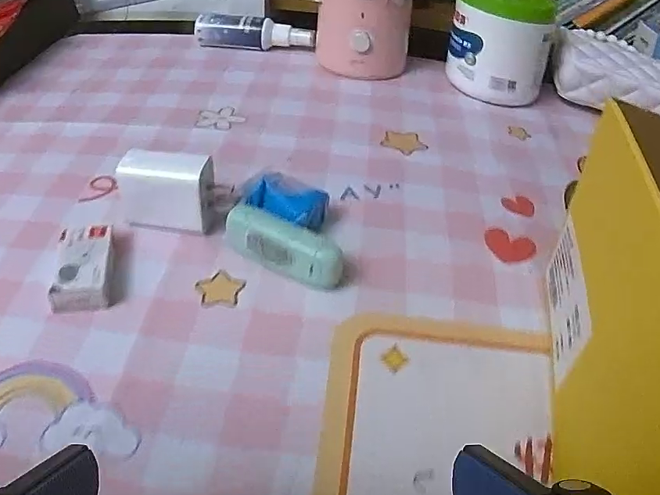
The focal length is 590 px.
Quick one: depth of the mint green case at pixel 285,246 in cm? 30.3
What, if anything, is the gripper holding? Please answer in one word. Nothing
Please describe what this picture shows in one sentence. The picture shows a table covered with a pink and white checked cloth, on which lie a white charger block, a small white and red box, a blue wrapped item and a mint green case, with a yellow box at the right and several containers at the back.
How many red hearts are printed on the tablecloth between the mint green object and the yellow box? There are two red hearts.
